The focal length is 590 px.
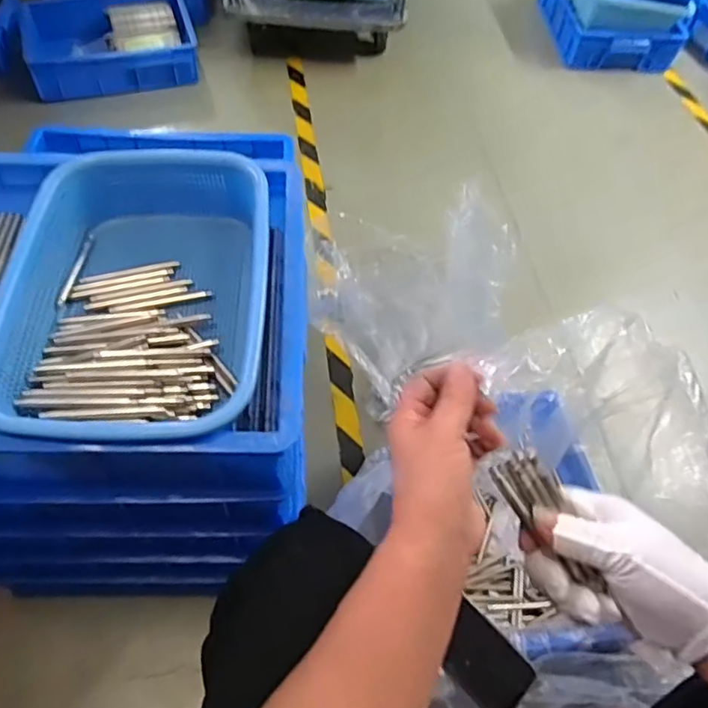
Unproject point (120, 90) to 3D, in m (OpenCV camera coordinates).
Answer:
(-0.576, -0.651, 1.380)

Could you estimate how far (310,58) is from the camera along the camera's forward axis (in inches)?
59.15

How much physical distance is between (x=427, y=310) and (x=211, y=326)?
0.630 meters

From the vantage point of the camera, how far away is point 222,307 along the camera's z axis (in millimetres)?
520

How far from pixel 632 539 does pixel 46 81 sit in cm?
150.0

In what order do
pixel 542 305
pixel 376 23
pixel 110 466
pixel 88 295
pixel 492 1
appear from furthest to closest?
pixel 492 1 → pixel 376 23 → pixel 542 305 → pixel 88 295 → pixel 110 466

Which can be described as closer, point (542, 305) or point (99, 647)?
point (99, 647)

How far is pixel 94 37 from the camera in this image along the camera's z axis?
148.0 cm

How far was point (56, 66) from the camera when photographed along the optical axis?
1.308m

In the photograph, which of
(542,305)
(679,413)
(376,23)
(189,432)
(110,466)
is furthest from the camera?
(376,23)

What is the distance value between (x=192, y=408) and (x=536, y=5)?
1.713m

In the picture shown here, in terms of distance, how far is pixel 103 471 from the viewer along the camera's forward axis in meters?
0.466

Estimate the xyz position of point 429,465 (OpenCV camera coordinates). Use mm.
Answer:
(46, 68, 369)

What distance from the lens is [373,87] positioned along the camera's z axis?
4.923 ft

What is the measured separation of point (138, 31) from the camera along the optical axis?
56.16 inches

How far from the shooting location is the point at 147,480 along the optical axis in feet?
1.558

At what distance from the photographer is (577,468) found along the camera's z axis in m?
0.854

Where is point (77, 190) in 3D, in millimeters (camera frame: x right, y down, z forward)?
(-253, -150, 514)

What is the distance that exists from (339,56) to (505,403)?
1.199 m

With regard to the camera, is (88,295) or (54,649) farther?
(54,649)

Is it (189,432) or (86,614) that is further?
(86,614)

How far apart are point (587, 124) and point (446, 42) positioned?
45.2 cm

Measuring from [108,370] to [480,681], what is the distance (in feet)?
1.777
